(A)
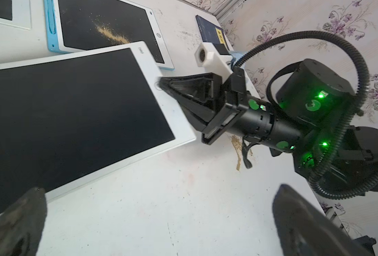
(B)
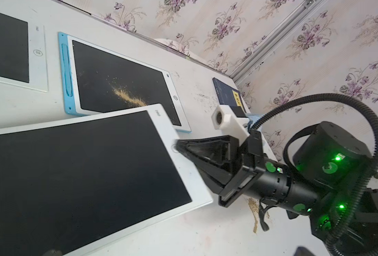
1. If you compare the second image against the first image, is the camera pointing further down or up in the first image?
down
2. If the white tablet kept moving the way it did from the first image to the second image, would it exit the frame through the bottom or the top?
the bottom
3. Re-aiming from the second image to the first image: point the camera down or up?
down
